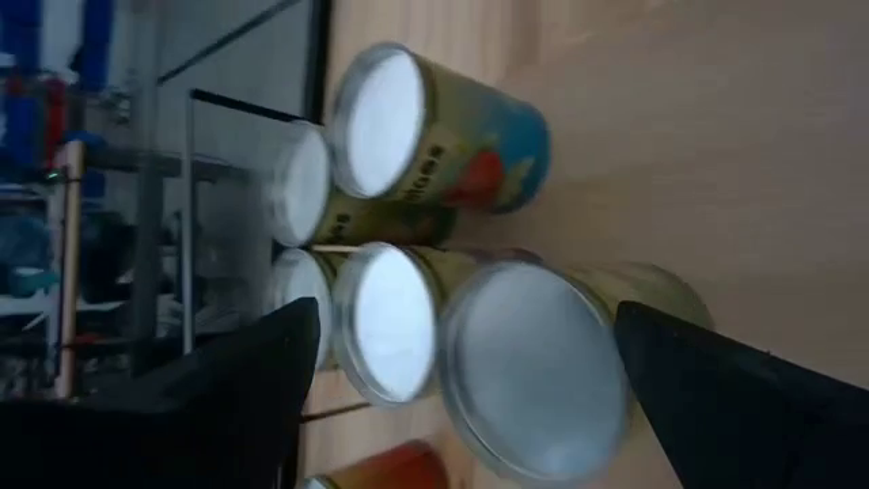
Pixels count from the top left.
Quick check: width of the can at column 441, row 143?
6 centimeters.

The length of the can at column 441, row 143 is what?
12 centimeters.

What is the depth value of the can at column 441, row 143?
19 centimeters.

